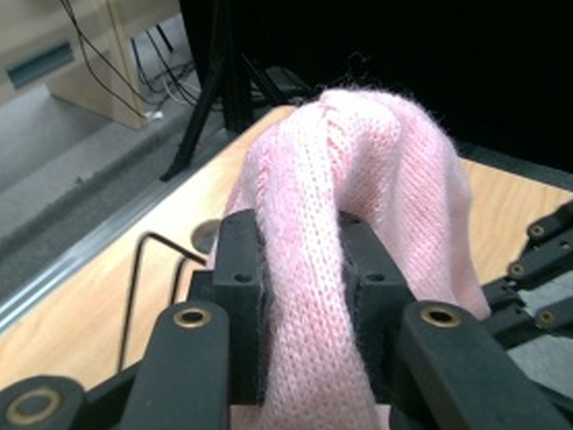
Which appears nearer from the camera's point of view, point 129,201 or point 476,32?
point 476,32

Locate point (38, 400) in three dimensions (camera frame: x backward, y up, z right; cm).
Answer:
(-5.5, -2.4, -3.2)

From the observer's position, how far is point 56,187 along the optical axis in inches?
55.48

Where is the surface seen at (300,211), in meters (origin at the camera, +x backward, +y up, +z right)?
(-0.092, 0.001, 0.003)

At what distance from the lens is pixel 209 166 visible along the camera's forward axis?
1.753 feet

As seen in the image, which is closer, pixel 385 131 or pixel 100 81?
pixel 385 131

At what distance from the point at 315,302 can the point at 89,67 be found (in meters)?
1.579

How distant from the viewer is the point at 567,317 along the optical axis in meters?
0.209

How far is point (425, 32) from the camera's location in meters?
1.264

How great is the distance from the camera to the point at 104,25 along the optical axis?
1.385m

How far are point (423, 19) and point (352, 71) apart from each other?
11.17 inches

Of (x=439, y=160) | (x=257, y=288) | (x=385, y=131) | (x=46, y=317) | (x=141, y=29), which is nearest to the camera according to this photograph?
(x=257, y=288)

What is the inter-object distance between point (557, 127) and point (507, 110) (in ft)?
0.419

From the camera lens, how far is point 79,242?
1.239 metres

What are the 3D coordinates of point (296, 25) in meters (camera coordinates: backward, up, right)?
(-1.472, 0.614, 0.029)

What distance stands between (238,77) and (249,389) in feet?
4.748

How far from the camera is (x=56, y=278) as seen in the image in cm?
114.5

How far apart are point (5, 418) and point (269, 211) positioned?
6.0 cm

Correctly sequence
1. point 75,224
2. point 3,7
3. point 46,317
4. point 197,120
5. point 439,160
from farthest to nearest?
point 197,120
point 75,224
point 3,7
point 46,317
point 439,160

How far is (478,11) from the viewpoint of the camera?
1.163 m

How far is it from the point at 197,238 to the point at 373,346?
1.265ft

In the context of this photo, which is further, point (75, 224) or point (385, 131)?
point (75, 224)

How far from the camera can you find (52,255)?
3.956 ft
